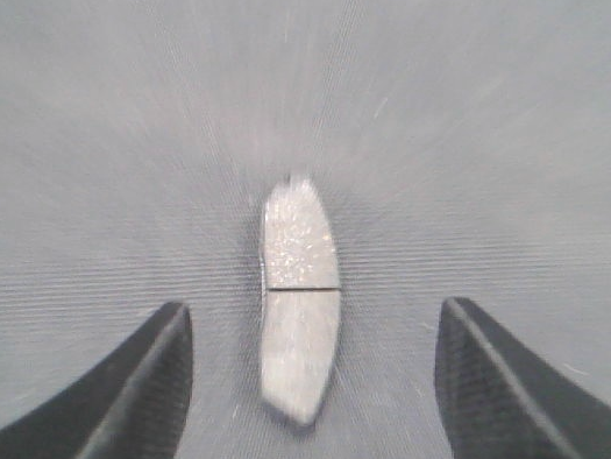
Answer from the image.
**Question:** distance camera the spot at (91, 65)
Roughly is fine.
**Answer:** Roughly 31 cm.

**Question:** Distance of the spot at (264, 124) from camera < 10 cm?
**Answer:** No.

**Question:** Quick check: how far is the spot at (362, 103) from the spot at (264, 124)? Roughly is fine.
**Answer:** Roughly 6 cm.

**Question:** Say the depth of the spot at (384, 295). Roughly is fine.
**Answer:** Roughly 28 cm.

**Question:** depth of the spot at (362, 103)
Roughly is fine.
**Answer:** Roughly 31 cm.

**Question:** Calculate the distance from the spot at (32, 167) to the spot at (541, 146). Roughly is fine.
**Answer:** Roughly 27 cm.

**Question:** Estimate how far from the lens the spot at (37, 154) is. Roughly is fine.
**Answer:** Roughly 29 cm.

